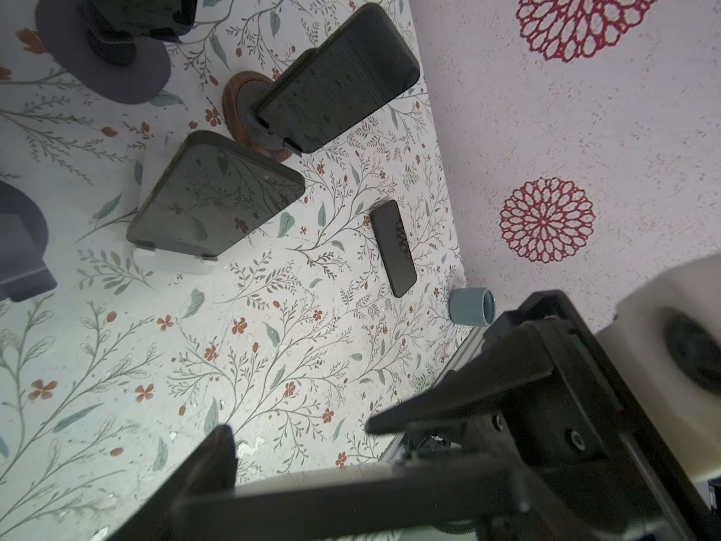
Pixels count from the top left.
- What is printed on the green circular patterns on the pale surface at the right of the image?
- The circular patterns on that pale surface are red, not green, and they have a lacy, petal-like design.
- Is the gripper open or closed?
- The gripper is open.
- For this image, determine the depth of the blue cup at x=468, y=307.
- about 62.6 cm
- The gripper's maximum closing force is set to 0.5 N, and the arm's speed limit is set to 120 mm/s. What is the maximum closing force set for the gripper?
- 0.5 N
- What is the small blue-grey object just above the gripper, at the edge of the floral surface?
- Cup
